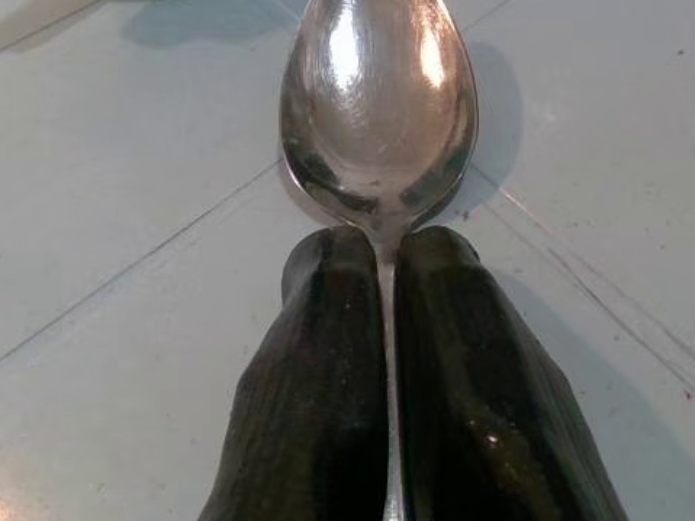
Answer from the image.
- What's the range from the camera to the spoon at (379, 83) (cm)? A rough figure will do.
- About 12 cm
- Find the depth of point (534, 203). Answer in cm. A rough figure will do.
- About 11 cm
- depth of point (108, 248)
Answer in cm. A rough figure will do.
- About 12 cm
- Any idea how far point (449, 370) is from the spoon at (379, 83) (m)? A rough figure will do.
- About 0.07 m
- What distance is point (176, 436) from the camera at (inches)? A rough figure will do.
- About 4 in
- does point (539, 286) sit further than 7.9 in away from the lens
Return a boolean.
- False
